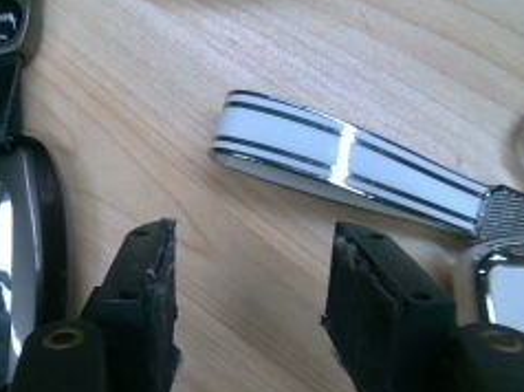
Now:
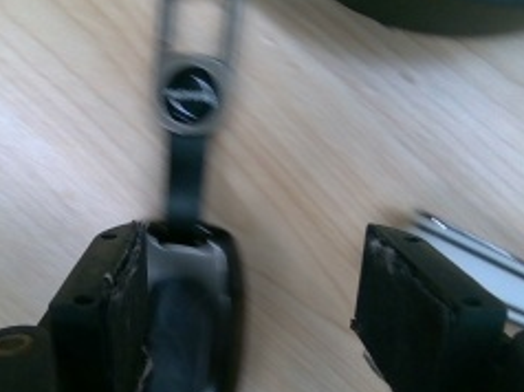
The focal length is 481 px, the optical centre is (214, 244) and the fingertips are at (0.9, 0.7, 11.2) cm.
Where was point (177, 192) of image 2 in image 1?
out of view
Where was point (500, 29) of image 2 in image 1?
out of view
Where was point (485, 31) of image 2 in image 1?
out of view
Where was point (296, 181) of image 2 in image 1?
[115, 97]
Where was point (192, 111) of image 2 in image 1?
out of view
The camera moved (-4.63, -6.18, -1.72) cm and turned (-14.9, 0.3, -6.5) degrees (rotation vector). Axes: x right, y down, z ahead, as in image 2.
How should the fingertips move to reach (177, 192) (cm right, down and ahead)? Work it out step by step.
In image 1: out of view, so can't triangulate
Estimated depth ≈ 13.9 cm
Right of the camera = (x - centre x) · depth / focal length = (177 - 214) · 13.9 / 481 = -1.1 cm
Down from the camera = (y - centre y) · depth / focal length = (192 - 244) · 13.9 / 481 = -1.5 cm
Offset = (right, down, depth) - fingertips = (-1.1, -1.5, 13.9) - (0.9, 0.7, 11.2) = (-2.0, -2.2, 2.7) cm
Between the fingers? no
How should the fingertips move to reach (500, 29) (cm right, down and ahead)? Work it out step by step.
In image 1: out of view, so can't triangulate
Estimated depth ≈ 12.1 cm
Right of the camera = (x - centre x) · depth / focal length = (500 - 214) · 12.1 / 481 = 7.2 cm
Down from the camera = (y - centre y) · depth / focal length = (29 - 244) · 12.1 / 481 = -5.4 cm
Offset = (right, down, depth) - fingertips = (7.2, -5.4, 12.1) - (0.9, 0.7, 11.2) = (6.3, -6.1, 0.9) cm
Between the fingers? no
